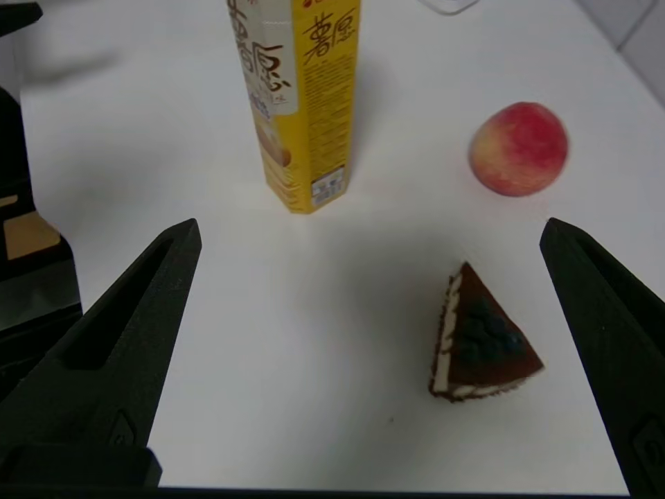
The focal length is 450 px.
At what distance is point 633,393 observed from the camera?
0.280 feet

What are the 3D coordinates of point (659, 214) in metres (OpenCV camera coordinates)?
(0.319, -0.034, 0.439)

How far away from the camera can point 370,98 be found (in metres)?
0.471

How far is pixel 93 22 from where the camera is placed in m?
0.487

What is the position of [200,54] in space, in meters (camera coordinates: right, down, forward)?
(-0.140, -0.206, 0.478)

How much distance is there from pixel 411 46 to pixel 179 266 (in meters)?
0.477

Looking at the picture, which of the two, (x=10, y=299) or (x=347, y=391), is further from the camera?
(x=10, y=299)

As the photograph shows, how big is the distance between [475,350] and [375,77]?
0.310 meters

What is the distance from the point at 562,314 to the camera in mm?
384

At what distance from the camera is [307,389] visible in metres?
0.342

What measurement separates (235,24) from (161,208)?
0.201 m

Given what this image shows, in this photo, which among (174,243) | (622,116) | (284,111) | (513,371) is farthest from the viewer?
(622,116)

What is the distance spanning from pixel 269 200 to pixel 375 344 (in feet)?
0.521

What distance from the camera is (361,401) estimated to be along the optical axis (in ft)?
1.118

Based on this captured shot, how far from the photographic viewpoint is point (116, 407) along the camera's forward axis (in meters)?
0.077

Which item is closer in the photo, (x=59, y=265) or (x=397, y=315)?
(x=397, y=315)

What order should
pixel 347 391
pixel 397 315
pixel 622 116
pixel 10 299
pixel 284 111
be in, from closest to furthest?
pixel 284 111 → pixel 347 391 → pixel 397 315 → pixel 10 299 → pixel 622 116

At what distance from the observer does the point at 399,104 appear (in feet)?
1.542

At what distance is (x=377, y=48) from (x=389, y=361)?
343 millimetres

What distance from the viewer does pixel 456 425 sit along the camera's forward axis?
338 mm

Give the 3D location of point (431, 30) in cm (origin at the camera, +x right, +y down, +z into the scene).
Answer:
(11.4, -25.1, 52.0)

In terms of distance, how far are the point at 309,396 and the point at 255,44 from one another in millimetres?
243

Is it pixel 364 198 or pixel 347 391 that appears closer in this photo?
pixel 347 391
